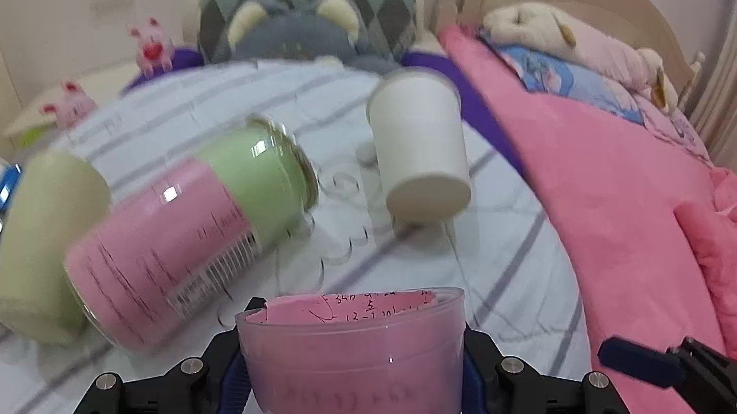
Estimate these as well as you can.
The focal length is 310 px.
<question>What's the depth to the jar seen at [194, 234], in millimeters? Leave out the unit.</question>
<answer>122</answer>
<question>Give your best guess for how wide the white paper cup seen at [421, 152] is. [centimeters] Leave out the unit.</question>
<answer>5.6</answer>
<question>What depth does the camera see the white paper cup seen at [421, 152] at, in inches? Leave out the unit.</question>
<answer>6.6</answer>
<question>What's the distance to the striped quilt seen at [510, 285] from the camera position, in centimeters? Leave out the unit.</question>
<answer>17.0</answer>
